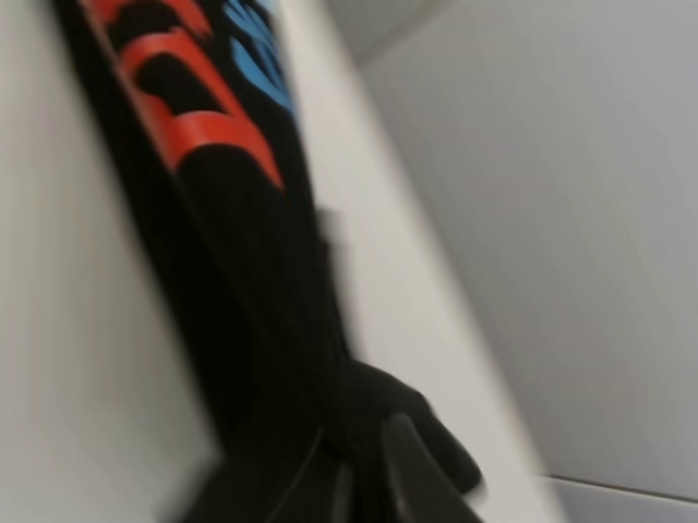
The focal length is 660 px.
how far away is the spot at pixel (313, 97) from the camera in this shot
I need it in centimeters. It's 40.0 cm away.
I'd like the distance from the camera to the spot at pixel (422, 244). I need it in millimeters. Depth: 430 mm.
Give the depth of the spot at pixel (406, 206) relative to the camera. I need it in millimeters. Close to 425 mm.
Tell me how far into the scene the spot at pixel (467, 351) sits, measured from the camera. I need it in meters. The camera is 0.435 m from the spot at pixel (467, 351).
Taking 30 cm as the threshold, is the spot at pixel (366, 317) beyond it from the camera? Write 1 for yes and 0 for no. 1
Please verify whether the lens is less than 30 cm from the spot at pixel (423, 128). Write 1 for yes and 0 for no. 0
